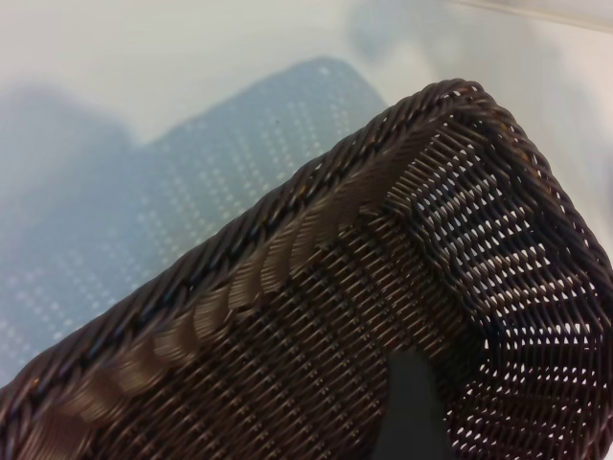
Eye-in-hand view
* **distance camera to the point at 180,34:** 0.224 metres
* **nearest to cam (the point at 356,40|the point at 120,217):** the point at 120,217
* **sensor-to-point at 139,35 distance:** 0.218 metres
* **closer to camera (the point at 111,76 vs the point at 436,65):** the point at 111,76
* **the point at 386,23 camera range:** 0.262 metres
* **Euclidean distance the point at 436,65 to the point at 139,35:** 0.153 metres
